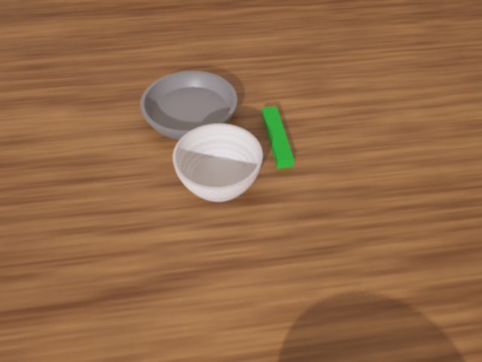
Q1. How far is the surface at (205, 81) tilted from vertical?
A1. 23 deg

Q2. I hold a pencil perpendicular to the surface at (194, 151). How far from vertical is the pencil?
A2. 66 deg

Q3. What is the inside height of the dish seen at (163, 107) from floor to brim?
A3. 12 mm

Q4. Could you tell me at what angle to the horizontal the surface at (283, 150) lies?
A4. 0 deg

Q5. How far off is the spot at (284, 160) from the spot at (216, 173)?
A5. 53 mm

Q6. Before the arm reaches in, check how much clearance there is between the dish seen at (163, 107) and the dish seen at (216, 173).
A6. 11 mm

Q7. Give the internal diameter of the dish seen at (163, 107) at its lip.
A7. 76 mm

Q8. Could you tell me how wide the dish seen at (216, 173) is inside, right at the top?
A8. 60 mm

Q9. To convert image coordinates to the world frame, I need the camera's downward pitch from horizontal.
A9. 51 deg

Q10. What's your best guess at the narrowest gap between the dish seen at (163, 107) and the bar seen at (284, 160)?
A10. 22 mm

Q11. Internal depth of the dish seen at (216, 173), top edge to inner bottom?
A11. 25 mm

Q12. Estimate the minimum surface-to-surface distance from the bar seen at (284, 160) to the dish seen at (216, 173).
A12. 18 mm

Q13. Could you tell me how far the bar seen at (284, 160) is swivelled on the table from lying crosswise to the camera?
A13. 81 deg

